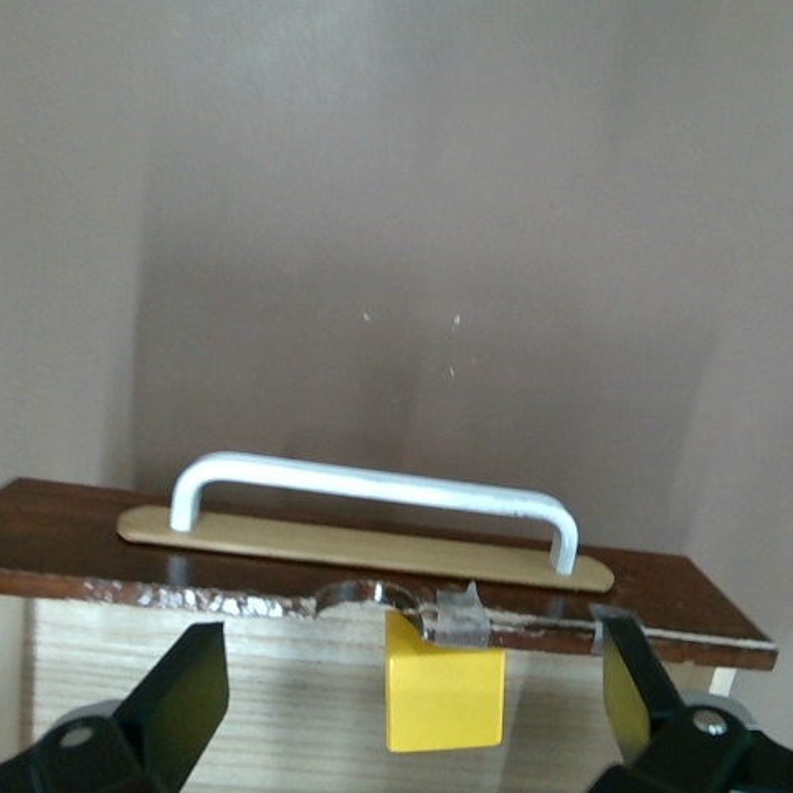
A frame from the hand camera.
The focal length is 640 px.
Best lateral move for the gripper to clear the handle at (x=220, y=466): right.
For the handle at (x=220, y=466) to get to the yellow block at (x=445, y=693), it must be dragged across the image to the right.
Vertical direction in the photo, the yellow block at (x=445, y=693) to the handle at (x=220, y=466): up.
